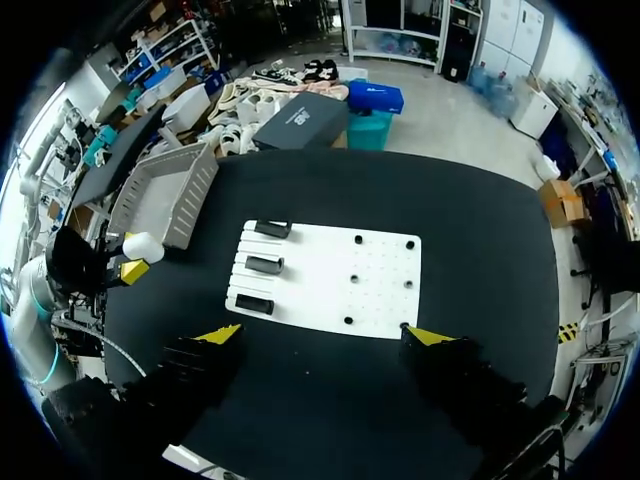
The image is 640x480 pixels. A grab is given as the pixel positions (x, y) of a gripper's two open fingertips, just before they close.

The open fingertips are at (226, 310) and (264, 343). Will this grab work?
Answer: No

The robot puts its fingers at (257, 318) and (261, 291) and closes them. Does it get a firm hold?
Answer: Yes

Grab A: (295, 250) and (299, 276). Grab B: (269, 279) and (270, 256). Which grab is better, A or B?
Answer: B

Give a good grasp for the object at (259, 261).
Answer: [[266, 281], [271, 255]]

